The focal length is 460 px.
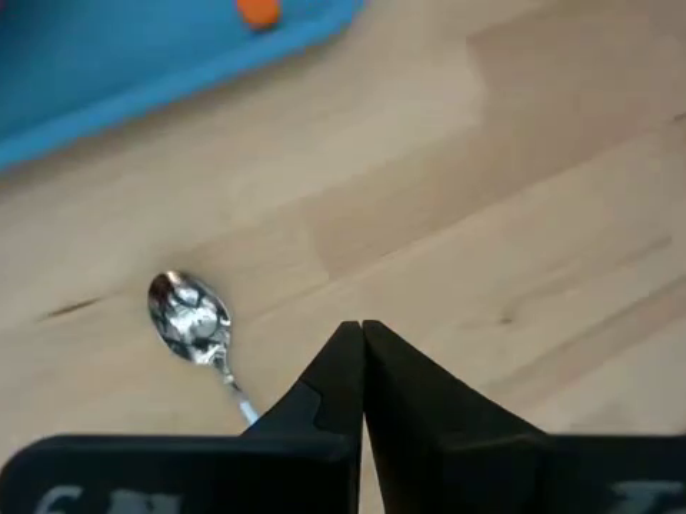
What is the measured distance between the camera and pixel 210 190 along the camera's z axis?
0.231 metres

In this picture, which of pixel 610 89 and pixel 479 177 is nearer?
pixel 479 177

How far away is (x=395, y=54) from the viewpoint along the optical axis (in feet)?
0.846

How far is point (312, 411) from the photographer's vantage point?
0.207 ft

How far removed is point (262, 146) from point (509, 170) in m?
0.143

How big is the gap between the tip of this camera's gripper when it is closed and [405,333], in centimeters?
15.3

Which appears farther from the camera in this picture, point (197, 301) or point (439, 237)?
point (439, 237)

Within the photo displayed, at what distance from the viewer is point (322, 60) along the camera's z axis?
0.810ft

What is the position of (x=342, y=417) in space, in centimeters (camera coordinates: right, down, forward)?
(0.0, 2.2, 6.2)

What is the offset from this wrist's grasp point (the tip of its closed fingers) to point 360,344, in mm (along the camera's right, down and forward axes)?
(1, -3, -18)

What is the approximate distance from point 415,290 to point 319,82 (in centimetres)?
12.4

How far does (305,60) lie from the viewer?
0.802 ft

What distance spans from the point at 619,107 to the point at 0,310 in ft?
1.188

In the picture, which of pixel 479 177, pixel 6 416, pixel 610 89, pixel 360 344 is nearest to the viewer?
pixel 360 344

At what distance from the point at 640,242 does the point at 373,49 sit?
0.203 metres

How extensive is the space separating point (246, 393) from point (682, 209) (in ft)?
0.958

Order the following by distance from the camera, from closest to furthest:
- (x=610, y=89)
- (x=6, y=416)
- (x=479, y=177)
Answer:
(x=6, y=416)
(x=479, y=177)
(x=610, y=89)

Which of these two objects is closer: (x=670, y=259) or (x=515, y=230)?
(x=515, y=230)

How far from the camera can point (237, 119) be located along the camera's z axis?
9.26 inches

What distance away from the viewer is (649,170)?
0.987ft

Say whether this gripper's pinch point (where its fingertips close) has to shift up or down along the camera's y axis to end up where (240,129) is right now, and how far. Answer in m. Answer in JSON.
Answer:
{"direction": "up", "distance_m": 0.086}

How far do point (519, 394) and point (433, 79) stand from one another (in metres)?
0.188

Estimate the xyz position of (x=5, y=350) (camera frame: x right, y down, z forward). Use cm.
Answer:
(-15.9, 4.4, 20.5)

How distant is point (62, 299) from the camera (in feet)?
0.695

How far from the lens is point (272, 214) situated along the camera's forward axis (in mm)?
239

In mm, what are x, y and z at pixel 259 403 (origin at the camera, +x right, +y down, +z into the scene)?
(-44, 76, 237)

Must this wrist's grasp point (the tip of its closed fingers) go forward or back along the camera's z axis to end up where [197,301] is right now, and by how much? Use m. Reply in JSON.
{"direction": "forward", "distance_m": 0.107}
